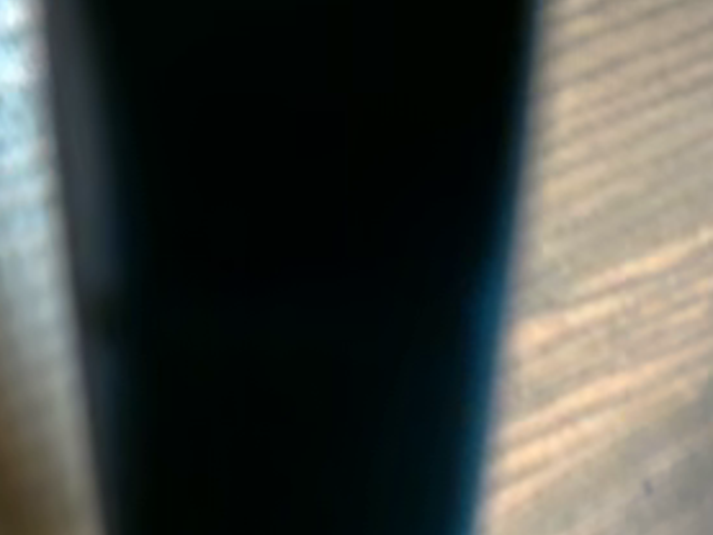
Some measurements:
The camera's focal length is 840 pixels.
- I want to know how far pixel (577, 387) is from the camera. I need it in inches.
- 10.4 in.
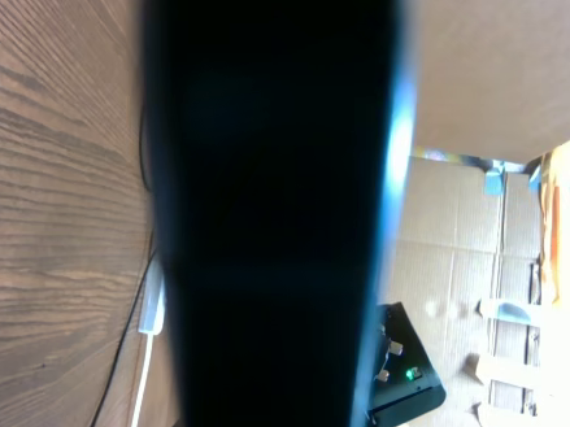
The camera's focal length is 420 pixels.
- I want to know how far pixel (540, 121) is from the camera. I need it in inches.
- 32.7 in.
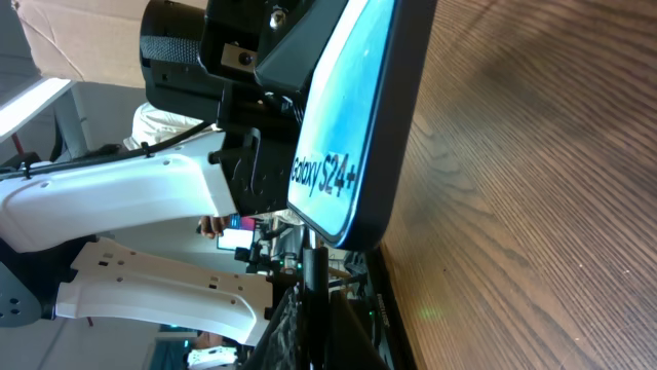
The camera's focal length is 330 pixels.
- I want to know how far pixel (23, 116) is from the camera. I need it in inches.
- 115.6 in.
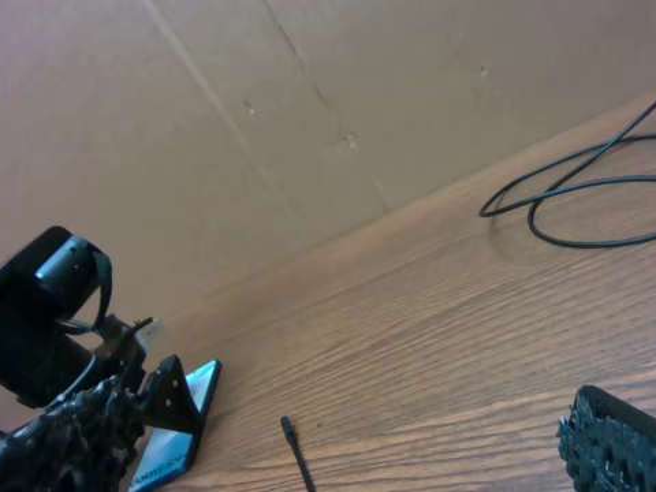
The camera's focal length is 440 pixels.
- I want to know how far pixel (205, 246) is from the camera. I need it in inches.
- 29.8 in.
